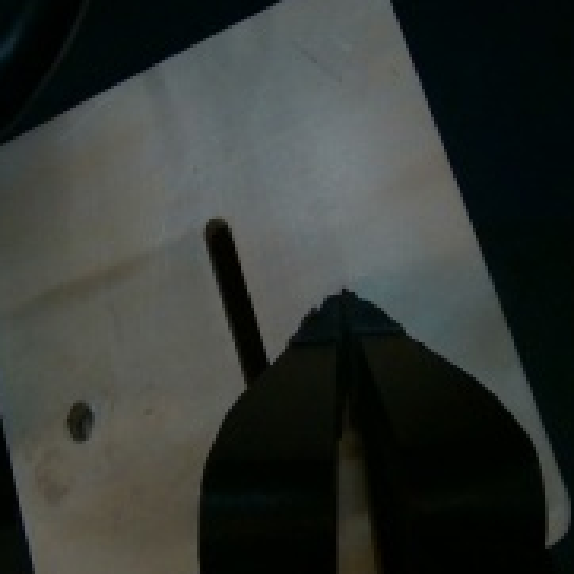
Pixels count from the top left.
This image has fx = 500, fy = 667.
Point 39,378 or point 432,11, farther from camera?
Answer: My answer is point 432,11.
Can you measure point 39,378 to point 445,340?
Answer: approx 0.124 m
Find the depth of point 445,340.
Answer: Close to 0.148 m.
Depth of point 195,118 from the viewer?
Answer: I'd say 0.166 m.
If I'm looking through this camera, how far away is point 141,521?
Answer: Point 141,521 sits about 0.147 m away.
depth of point 198,245
Answer: Close to 0.158 m.
How far is point 137,439 from where the picture was taken?
Answer: Looks like 0.150 m.
